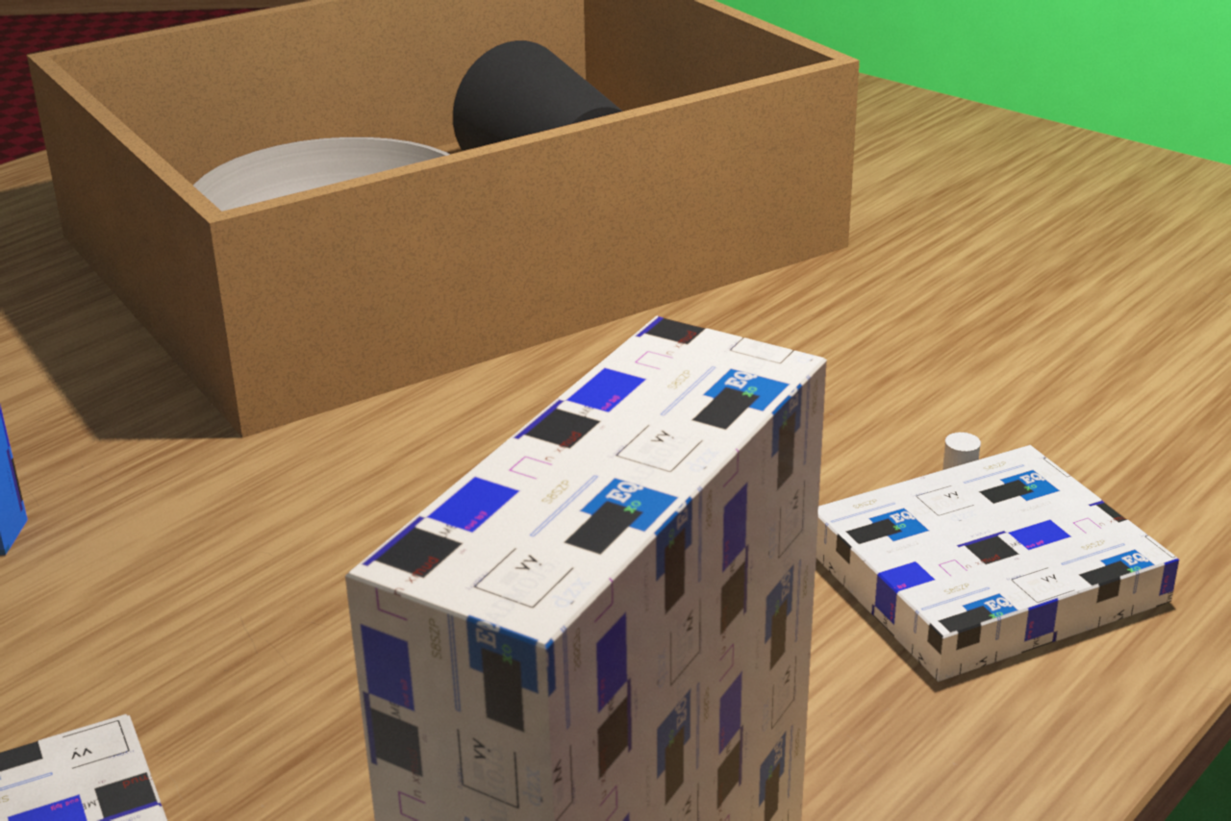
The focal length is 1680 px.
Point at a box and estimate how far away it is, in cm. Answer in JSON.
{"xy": [991, 560], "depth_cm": 71.6}
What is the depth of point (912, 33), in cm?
127.0
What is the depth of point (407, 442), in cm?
85.1
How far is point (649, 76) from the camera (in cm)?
116.0
